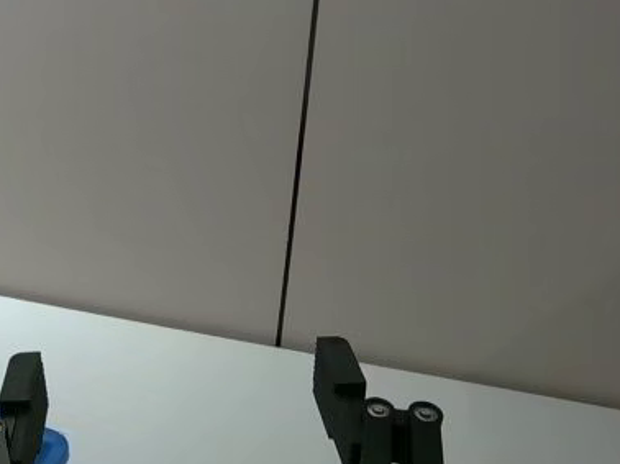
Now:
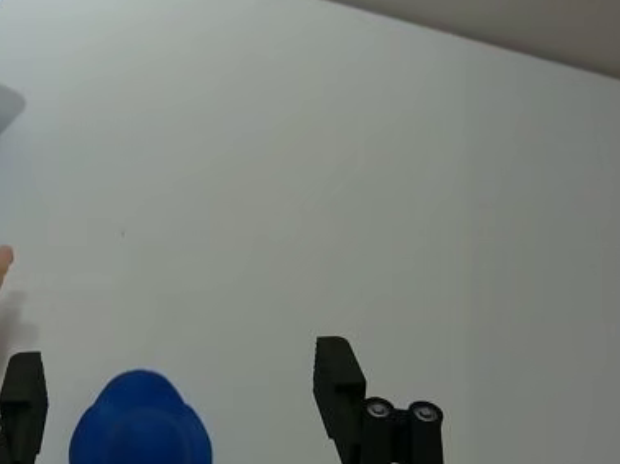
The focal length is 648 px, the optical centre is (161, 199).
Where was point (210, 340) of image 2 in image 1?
out of view
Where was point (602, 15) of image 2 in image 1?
[582, 355]
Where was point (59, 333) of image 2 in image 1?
out of view
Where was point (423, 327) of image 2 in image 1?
out of view
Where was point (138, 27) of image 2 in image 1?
[178, 416]
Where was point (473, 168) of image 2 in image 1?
out of view
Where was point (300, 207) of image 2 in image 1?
out of view
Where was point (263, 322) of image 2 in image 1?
out of view
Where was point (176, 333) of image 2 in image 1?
out of view
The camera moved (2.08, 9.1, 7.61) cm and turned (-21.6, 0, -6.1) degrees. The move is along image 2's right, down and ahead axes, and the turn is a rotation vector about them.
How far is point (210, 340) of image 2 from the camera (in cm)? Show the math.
In image 1: out of view, so can't triangulate
Depth by eye ≈ 26.7 cm
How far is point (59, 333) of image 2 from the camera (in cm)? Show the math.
In image 1: out of view, so can't triangulate
Depth by eye ≈ 26.2 cm
